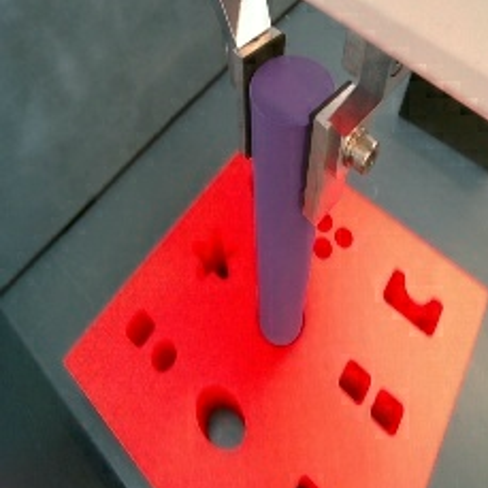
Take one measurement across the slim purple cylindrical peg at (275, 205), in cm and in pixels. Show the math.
Physical span: about 13.9 cm
Opposite edges: (260, 327), (295, 58)
Span in the image = sqrt((295 - 260)^2 + (327 - 58)^2) = 271 px
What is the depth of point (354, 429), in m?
0.22
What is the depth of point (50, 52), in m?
0.32
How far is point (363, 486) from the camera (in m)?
0.20
